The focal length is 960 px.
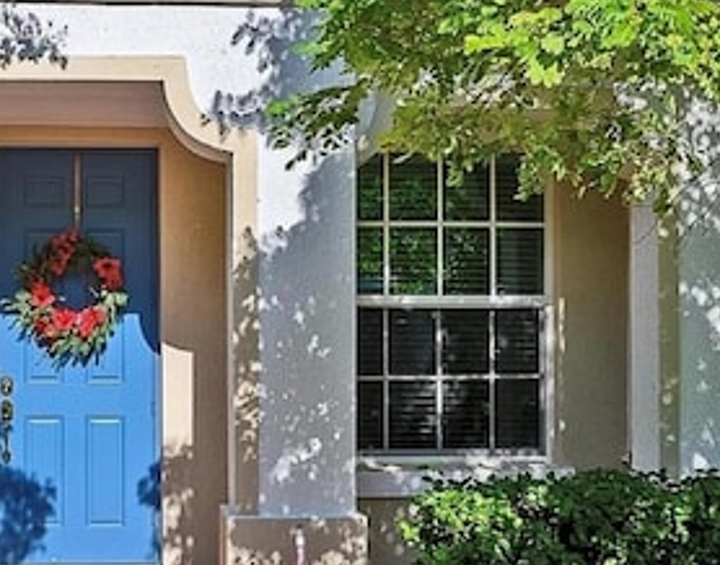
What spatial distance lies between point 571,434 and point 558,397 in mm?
254

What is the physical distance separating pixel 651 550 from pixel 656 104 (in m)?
2.06

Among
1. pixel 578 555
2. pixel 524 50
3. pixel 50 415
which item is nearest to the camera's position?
pixel 524 50

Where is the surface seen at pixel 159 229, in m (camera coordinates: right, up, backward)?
(-1.30, 0.34, -6.12)

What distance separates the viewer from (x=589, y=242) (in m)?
6.61

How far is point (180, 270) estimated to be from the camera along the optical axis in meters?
6.13

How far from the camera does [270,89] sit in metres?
4.85

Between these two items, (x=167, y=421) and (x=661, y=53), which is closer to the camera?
(x=661, y=53)

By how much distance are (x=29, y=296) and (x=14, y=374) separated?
513mm

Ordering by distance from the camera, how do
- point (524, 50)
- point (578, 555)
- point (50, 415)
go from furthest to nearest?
point (50, 415) → point (578, 555) → point (524, 50)

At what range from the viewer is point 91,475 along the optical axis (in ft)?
19.6

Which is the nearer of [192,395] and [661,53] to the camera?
[661,53]

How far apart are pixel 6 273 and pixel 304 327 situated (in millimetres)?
2279

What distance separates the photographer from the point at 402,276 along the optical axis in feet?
21.2

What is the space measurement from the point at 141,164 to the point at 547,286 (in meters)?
2.78

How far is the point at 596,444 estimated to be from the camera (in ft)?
21.7

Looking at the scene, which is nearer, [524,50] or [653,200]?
[524,50]

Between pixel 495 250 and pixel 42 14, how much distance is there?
3.32 meters

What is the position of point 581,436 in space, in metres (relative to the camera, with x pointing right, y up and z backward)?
(1.42, -1.01, -6.59)

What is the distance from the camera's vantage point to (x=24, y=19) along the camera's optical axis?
4.60m

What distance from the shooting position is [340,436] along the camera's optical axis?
486 cm

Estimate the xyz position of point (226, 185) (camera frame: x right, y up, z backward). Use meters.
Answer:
(-0.79, 0.57, -5.63)

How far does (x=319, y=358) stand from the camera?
4853 mm
